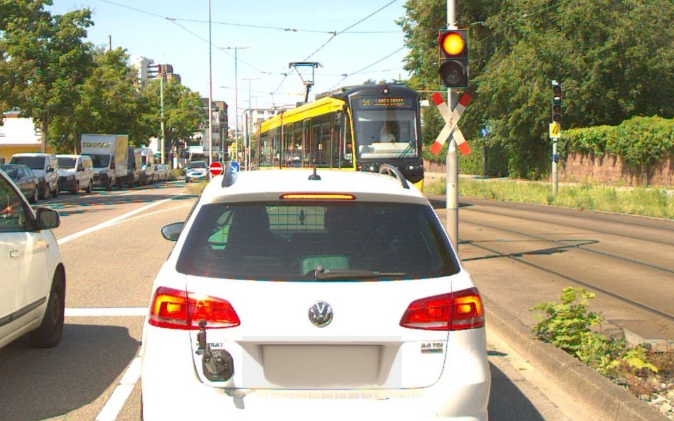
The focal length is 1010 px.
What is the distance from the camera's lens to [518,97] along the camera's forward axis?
5263cm

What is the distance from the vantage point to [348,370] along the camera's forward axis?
4.66m

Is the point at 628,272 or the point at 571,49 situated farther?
the point at 571,49

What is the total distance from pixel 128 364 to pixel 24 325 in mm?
864

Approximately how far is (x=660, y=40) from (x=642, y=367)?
4732 cm

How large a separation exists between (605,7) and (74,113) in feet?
107

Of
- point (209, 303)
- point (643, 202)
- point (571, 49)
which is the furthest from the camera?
point (571, 49)

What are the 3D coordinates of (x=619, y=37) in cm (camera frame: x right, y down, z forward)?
(1402, -820, 5030)

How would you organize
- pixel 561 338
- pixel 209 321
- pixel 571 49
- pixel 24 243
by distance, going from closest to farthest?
pixel 209 321 < pixel 24 243 < pixel 561 338 < pixel 571 49

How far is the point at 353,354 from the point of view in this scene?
447 centimetres

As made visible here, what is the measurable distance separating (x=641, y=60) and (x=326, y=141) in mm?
24658

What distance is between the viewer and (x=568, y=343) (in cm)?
776

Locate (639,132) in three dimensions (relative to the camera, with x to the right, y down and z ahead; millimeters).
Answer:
(11695, -2883, 39557)

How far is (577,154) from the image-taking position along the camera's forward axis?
1951 inches

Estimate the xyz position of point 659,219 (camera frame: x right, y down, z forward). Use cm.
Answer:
(691, 17, 2199)

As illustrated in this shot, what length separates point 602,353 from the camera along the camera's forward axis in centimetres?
703

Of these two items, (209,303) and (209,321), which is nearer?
(209,321)

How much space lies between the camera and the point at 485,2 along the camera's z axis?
61.3 m

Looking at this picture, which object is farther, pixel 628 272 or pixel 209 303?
pixel 628 272

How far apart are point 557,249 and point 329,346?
11.5 m

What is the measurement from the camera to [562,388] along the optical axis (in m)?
6.95

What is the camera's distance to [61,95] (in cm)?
5379

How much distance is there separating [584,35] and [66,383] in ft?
163
